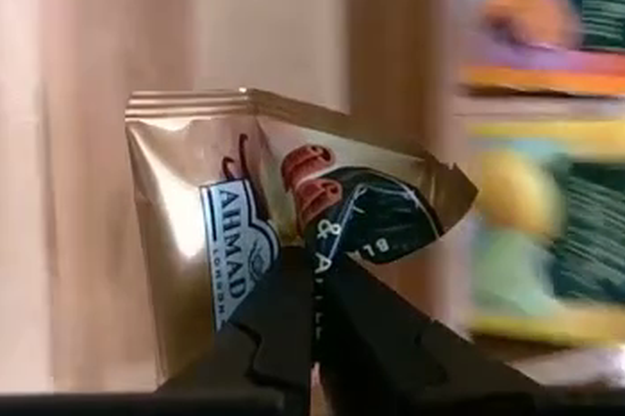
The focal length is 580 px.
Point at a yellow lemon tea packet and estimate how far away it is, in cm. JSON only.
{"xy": [577, 261], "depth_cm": 16.3}
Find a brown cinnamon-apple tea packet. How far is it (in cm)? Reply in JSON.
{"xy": [266, 172], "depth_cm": 10.7}
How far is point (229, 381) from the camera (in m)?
0.059
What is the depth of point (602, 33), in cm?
15.9
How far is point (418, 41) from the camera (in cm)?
15.4
